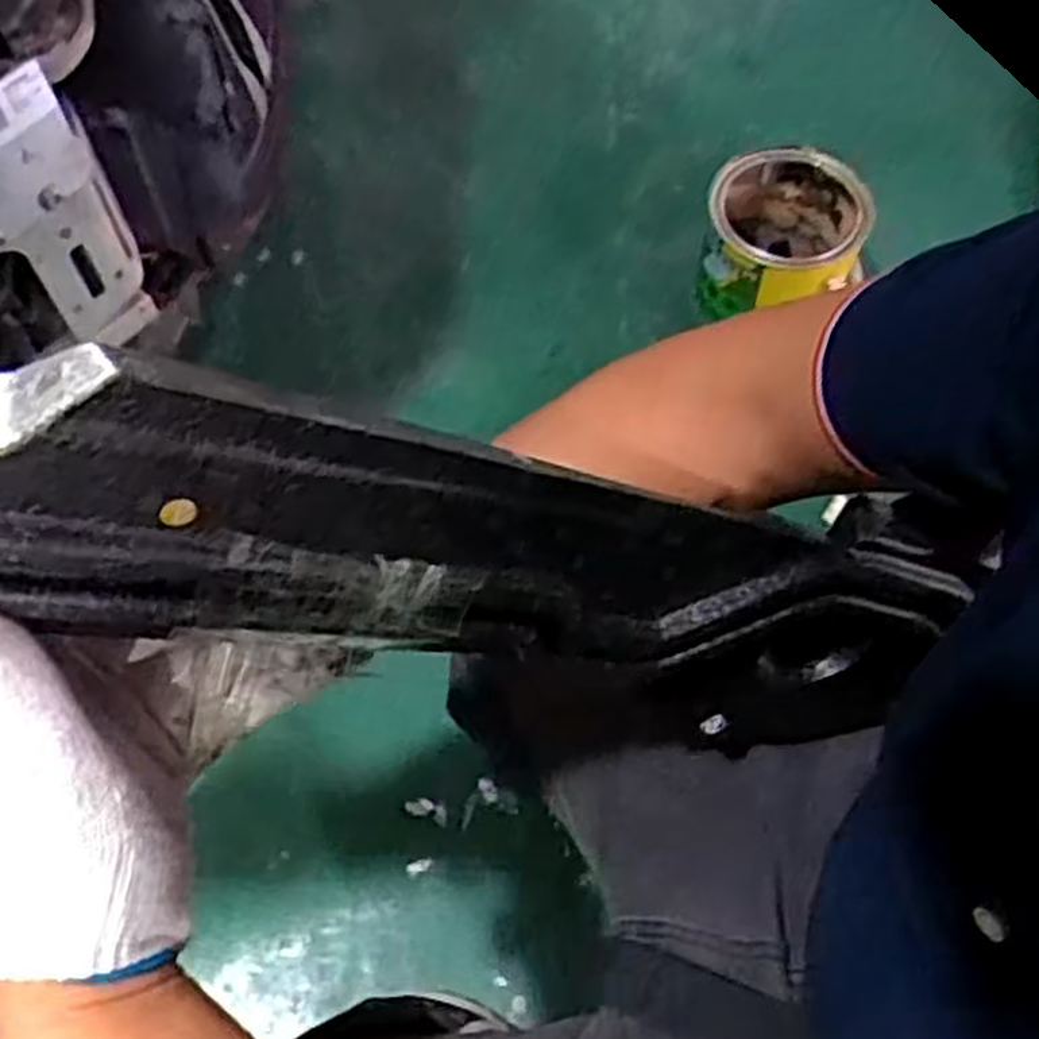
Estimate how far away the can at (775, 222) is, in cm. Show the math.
Edge pixels: (707, 218), (875, 218)
Actual size: about 17.1 cm
Apparent size = 875 - 707 = 168 px
Focal length: about 1060 px
Distance = focal length * actual size / apparent size = 1060 * 17.1 / 168 = 107.9 cm
